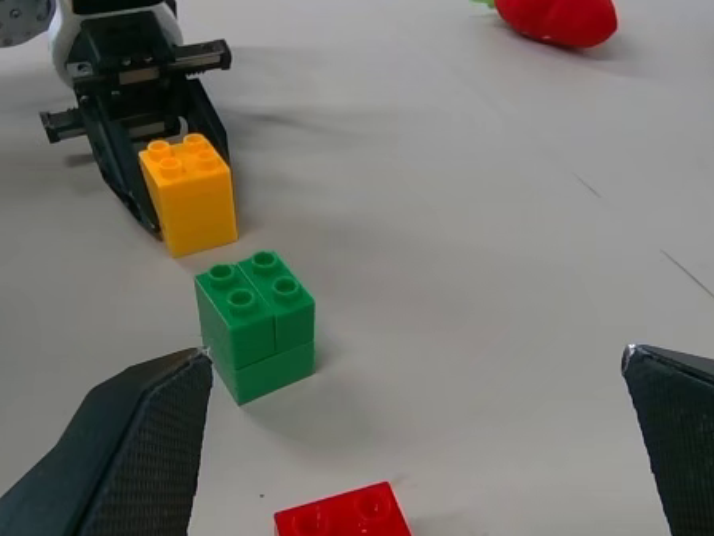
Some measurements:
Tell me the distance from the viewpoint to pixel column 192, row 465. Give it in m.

About 0.089 metres.

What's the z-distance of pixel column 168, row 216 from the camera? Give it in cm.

About 26.2 centimetres.

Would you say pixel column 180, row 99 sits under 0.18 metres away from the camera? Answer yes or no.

No.

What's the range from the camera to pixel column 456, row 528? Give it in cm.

About 18.6 centimetres.

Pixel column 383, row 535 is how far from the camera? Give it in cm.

About 14.9 centimetres.

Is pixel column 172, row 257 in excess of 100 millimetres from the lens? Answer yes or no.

Yes.

